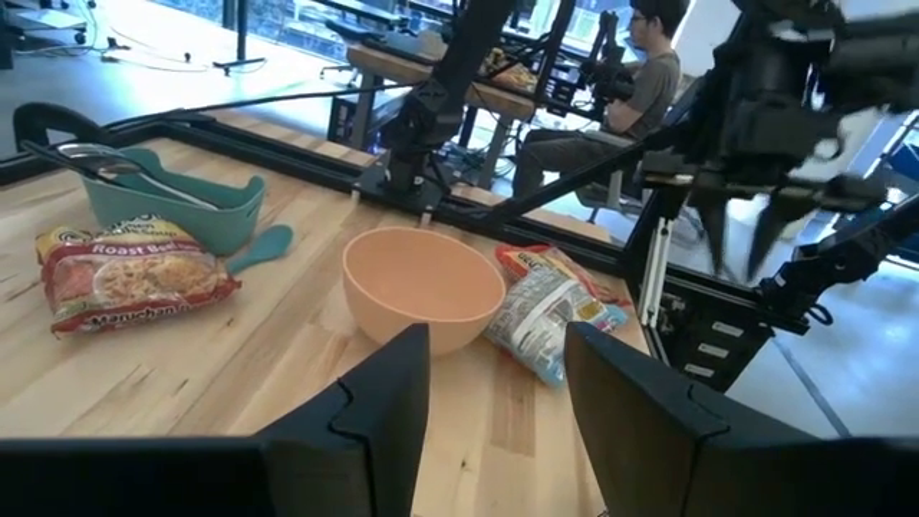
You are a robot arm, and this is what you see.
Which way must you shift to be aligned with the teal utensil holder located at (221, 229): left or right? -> Left
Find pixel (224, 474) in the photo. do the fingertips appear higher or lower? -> Higher
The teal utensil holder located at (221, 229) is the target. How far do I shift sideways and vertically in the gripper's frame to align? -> Left: 25.2cm; down: 7.0cm
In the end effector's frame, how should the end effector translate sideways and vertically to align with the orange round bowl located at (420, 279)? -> Left: 5.6cm; down: 12.6cm
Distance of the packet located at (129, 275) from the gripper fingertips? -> Approx. 36.3cm
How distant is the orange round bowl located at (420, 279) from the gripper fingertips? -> Approx. 37.9cm
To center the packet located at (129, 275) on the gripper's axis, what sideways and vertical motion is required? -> Left: 26.8cm; down: 7.5cm
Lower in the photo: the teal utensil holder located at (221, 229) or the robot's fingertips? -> The robot's fingertips
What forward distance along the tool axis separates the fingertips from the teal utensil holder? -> Approx. 34.8cm
